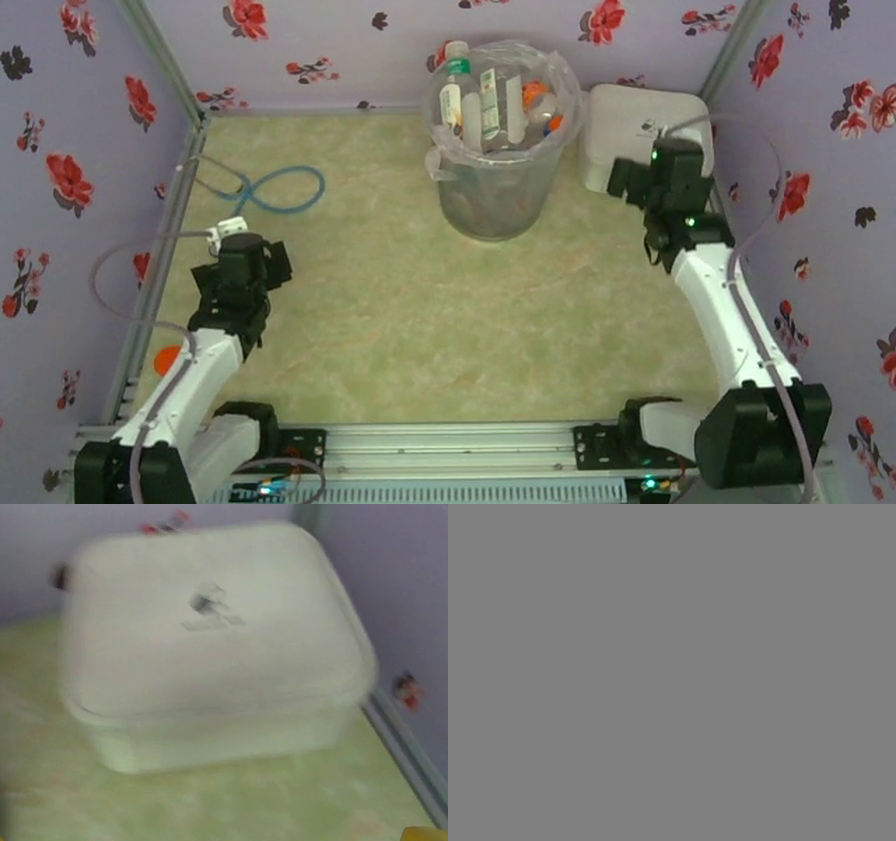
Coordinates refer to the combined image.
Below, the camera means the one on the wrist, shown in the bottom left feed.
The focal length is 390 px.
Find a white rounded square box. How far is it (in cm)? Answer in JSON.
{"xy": [206, 643], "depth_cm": 32.8}
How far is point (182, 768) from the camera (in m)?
0.358
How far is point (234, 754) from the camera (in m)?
0.348
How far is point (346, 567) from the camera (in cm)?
47.2
